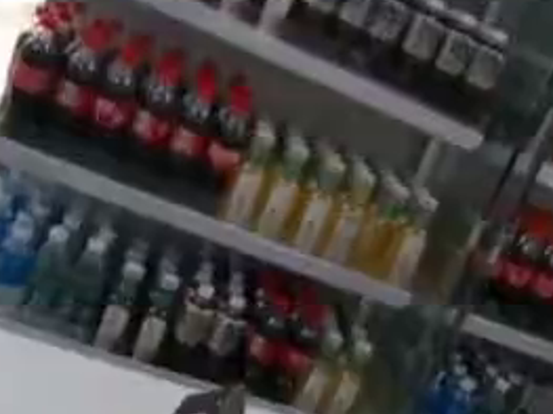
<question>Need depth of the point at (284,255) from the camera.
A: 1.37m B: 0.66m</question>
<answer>A</answer>
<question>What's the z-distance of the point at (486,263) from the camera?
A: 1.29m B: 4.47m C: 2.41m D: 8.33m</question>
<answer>A</answer>
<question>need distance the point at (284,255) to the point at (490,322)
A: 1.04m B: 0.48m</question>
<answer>B</answer>
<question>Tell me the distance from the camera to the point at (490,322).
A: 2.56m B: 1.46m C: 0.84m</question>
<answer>B</answer>
